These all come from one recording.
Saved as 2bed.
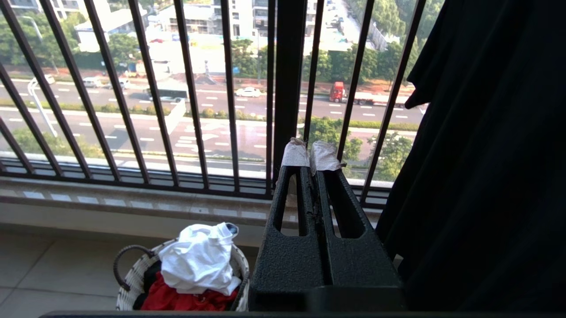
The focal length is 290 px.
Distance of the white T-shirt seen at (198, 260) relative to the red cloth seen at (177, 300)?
12.0 centimetres
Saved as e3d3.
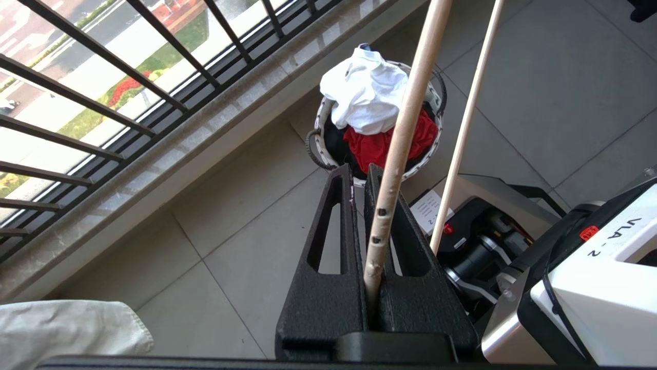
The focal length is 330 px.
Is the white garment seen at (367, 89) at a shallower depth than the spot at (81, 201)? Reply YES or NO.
YES
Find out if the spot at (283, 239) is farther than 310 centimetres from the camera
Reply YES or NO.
NO
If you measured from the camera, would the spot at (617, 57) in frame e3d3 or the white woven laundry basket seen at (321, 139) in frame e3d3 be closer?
the white woven laundry basket seen at (321, 139) in frame e3d3
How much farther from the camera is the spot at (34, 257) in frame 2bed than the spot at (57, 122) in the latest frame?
42.4 centimetres
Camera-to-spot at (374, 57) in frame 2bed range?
83.5 centimetres
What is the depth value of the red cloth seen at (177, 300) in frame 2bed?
79.7 centimetres
